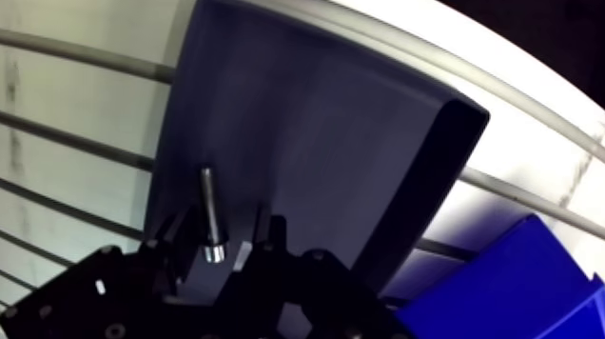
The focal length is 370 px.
depth check: the surface at column 30, row 270 vs the surface at column 404, row 157, which is farther -> surface at column 30, row 270
Between the surface at column 15, row 295 and the surface at column 273, row 161, how far is it in mm? Digits only. -> 272
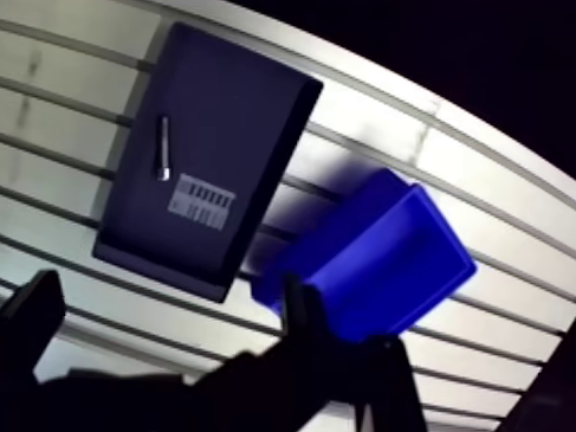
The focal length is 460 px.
depth check: the surface at column 175, row 227 vs the surface at column 446, row 78, which is farther -> surface at column 446, row 78
Between the surface at column 204, row 109 and the surface at column 414, row 231, how far is it in mm? Digits only. -> 224
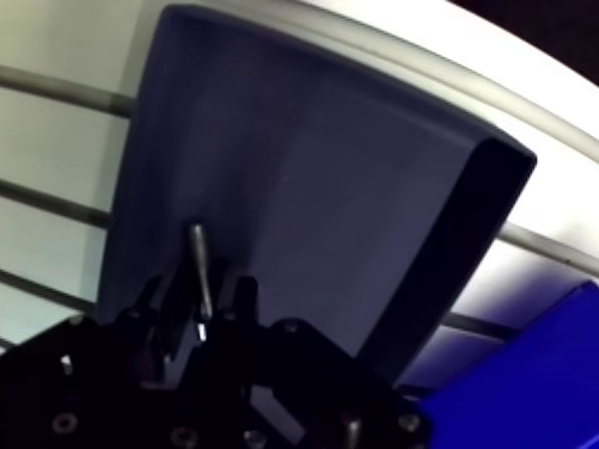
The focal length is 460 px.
depth check: the surface at column 399, row 72 vs the surface at column 347, row 309, which is farther -> surface at column 347, row 309
Between the surface at column 398, row 112 and the surface at column 202, row 276, how far is it in mm? Digits only. -> 94
